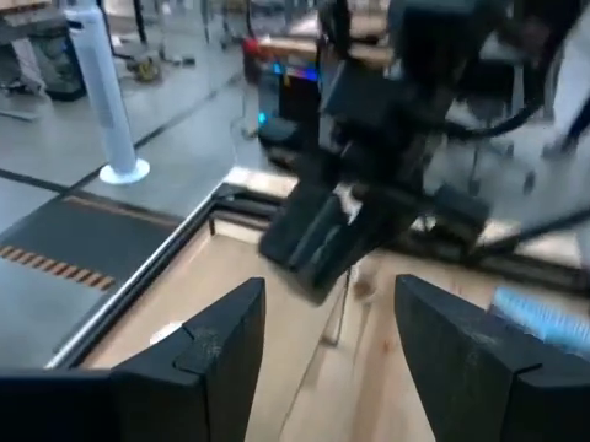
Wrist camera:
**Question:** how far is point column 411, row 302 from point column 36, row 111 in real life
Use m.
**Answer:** 4.08 meters.

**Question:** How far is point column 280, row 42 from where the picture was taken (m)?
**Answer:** 2.17 meters.

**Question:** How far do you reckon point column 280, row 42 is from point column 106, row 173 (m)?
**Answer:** 1.36 meters.

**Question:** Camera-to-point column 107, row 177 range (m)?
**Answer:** 2.49 meters.

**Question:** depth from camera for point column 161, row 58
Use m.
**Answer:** 4.35 meters.

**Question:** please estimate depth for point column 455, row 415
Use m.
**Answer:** 0.07 meters.

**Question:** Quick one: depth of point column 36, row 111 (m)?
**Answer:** 3.36 meters.

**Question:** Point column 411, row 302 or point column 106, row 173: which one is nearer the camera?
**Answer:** Point column 411, row 302.

